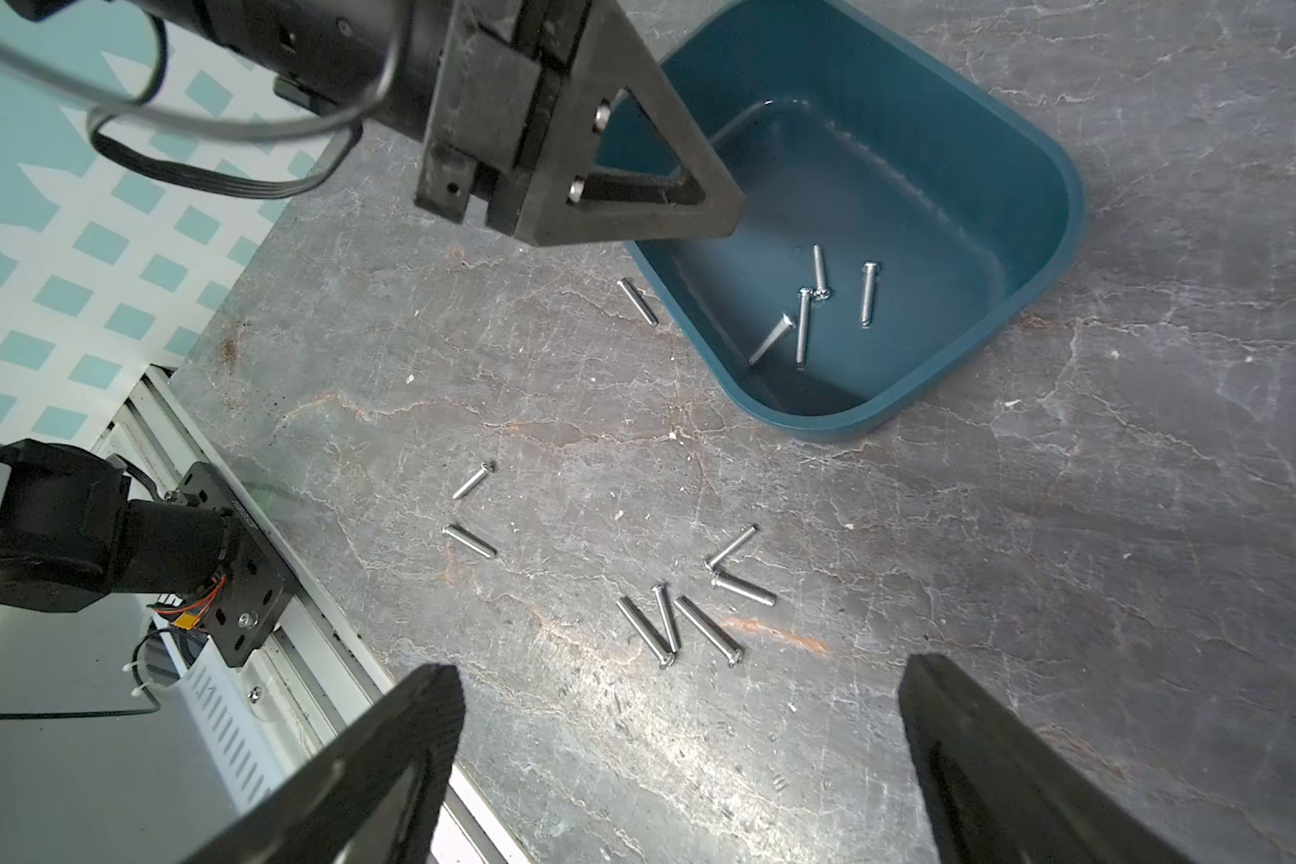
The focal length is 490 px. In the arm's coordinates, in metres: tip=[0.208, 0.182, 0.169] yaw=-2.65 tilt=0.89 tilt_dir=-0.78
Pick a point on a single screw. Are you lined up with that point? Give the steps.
Single screw: at (637, 301)
Spot straight below the gripper: (797, 660)
Error right in the image ≈ -0.090 m
Error up in the image ≈ 0.208 m
Image right, in the arm's axes = (cos(yaw), sin(yaw)) = (cos(-2.65), sin(-2.65)) = (-0.882, -0.472)
Image up, in the arm's axes = (-sin(yaw), cos(yaw)) = (0.472, -0.882)
Move = error right × image right + error up × image up = -0.090 × (-0.882, -0.472) + 0.208 × (0.472, -0.882) = (0.178, -0.141) m
Goal = tip + move = (0.208, 0.182) + (0.178, -0.141) = (0.386, 0.041) m
Length of the move = √(0.178² + (-0.141)²) = 0.227 m
Lined up (within 0.02 m)? 0.227 ≥ 0.02, so no
